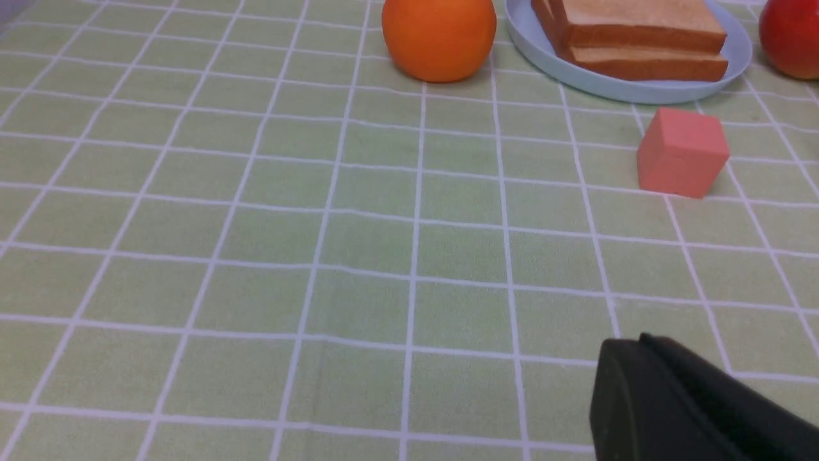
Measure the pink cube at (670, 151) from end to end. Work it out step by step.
Actual size ~ 4.8 cm
Opposite edges: (639, 146), (726, 160)
Size in pixels = sqrt((726 - 639)**2 + (160 - 146)**2) = 88 px
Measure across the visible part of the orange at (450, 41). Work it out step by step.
Actual size ~ 7.1 cm
Opposite edges: (384, 41), (493, 41)
Size in pixels = 493 - 384 = 109 px
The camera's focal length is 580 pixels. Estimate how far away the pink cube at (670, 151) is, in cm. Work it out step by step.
Depth = focal length * actual size / size in pixels = 580 * 4.8 / 88 = 31.6 cm
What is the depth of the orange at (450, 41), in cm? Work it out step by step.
Depth = focal length * actual size / size in pixels = 580 * 7.1 / 109 = 37.8 cm
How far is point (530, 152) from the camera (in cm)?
35.5
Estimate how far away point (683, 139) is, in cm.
32.0
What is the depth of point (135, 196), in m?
0.301
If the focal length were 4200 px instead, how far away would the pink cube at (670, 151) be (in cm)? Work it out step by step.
Depth = focal length * actual size / size in pixels = 4200 * 4.8 / 88 = 229.1 cm
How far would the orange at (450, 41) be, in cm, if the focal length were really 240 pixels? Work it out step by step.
Depth = focal length * actual size / size in pixels = 240 * 7.1 / 109 = 15.6 cm
